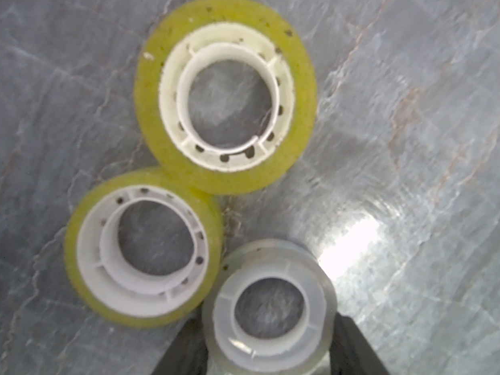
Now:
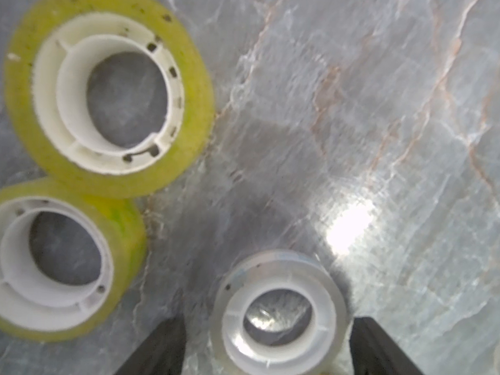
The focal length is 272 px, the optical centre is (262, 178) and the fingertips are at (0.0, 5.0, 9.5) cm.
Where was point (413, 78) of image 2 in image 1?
[484, 105]
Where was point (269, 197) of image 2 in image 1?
[342, 206]
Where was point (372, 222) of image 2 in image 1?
[435, 237]
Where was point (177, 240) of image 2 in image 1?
[252, 240]
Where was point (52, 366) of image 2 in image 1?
[117, 354]
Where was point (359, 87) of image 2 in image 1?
[435, 108]
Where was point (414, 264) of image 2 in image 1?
[471, 282]
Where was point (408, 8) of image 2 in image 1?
[485, 41]
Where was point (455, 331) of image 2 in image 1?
out of view
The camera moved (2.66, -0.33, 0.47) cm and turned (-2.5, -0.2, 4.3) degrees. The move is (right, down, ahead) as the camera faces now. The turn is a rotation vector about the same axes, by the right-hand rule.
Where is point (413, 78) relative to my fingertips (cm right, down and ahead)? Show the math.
In image 1: (484, 105)
Lens distortion: small
Corrected for the turn = (484, 105) rotated by (2.5, 0.2, -4.3) degrees = (482, 75)
Parallax in x = 482 - 413 = 69 px
Pixels from centre = 482 - 262 = 220 px
Depth = (focal length · move right - pixels from centre · move ahead) / parallax = (272 · 2.66 - 220 · 0.47) / 69 = (723.52 - 103.4) / 69 = 620.12 / 69 = 9.0 cm
Right of the camera ≈ 5.0 cm
Down from the camera ≈ -3.1 cm
From the fingertips = (right, down, depth) - fingertips = (5.0, -3.1, 9.0) - (0.0, 5.0, 9.5) = (5.0, -8.1, -0.5) cm
If I closed now, would that point be between the fingertips? no
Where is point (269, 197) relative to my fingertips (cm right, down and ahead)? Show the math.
In image 1: (342, 206)
Lens distortion: small
Corrected for the turn = (342, 206) rotated by (2.5, 0.2, -4.3) degrees = (344, 188)
Parallax in x = 344 - 269 = 75 px
Pixels from centre = 344 - 262 = 82 px
Depth = (focal length · move right - pixels from centre · move ahead) / parallax = (272 · 2.66 - 82 · 0.47) / 75 = (723.52 - 38.54) / 75 = 684.98 / 75 = 9.1 cm
Right of the camera = (x - centre x) · depth / focal length = (269 - 262) · 9.1 / 272 = 0.2 cm
Down from the camera = (y - centre y) · depth / focal length = (197 - 178) · 9.1 / 272 = 0.6 cm
From the fingertips = (right, down, depth) - fingertips = (0.2, 0.6, 9.1) - (0.0, 5.0, 9.5) = (0.2, -4.4, -0.4) cm
If I closed now, would that point be between the fingertips? no
